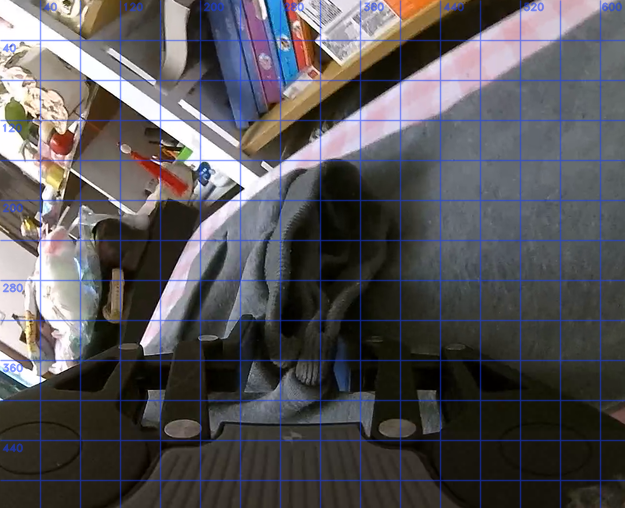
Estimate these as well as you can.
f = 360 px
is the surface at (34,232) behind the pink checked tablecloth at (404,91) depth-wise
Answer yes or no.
Yes
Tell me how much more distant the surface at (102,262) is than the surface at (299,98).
by 15.9 centimetres
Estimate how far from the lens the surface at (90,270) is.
Its depth is about 51.9 centimetres.
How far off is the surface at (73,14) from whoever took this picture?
Depth: 31.4 centimetres.
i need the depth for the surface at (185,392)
Approximately 6.8 centimetres.
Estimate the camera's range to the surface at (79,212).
Its depth is about 61.5 centimetres.
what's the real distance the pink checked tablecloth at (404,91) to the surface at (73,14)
It comes to 41.9 centimetres.
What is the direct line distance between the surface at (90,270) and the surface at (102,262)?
Around 4.6 centimetres, point to point.
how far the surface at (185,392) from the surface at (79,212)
Just about 70.9 centimetres.
